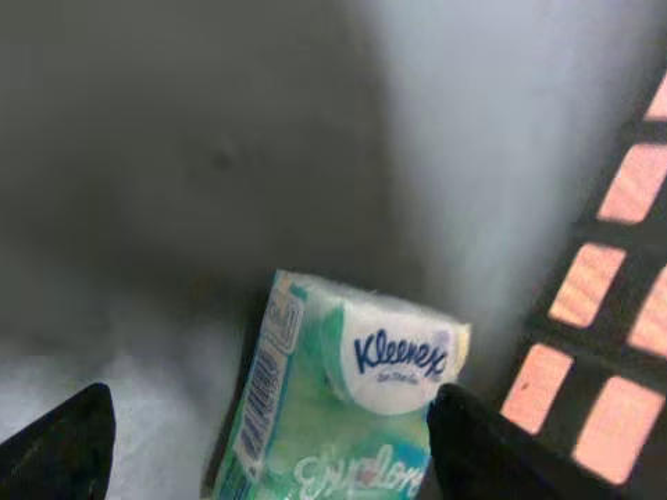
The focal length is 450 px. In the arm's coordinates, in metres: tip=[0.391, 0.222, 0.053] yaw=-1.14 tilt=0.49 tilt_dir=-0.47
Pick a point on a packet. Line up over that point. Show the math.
Packet: pixel (359, 353)
Spot straight below the gripper: (222, 358)
Gap right in the image ≈ 0.021 m
Gap up in the image ≈ 0.011 m
Image right, in the arm's axes = (cos(yaw), sin(yaw)) = (cos(-1.14), sin(-1.14)) = (0.418, -0.909)
Image up, in the arm's axes = (-sin(yaw), cos(yaw)) = (0.909, 0.418)
Move = gap right × image right + gap up × image up = 0.021 × (0.418, -0.909) + 0.011 × (0.909, 0.418) = (0.019, -0.014) m
Goal = tip + move = (0.391, 0.222) + (0.019, -0.014) = (0.410, 0.208) m
Distance to move = √(0.019² + (-0.014)²) = 0.024 m
Lined up before moving (within 0.02 m)? 0.024 ≥ 0.02, so no
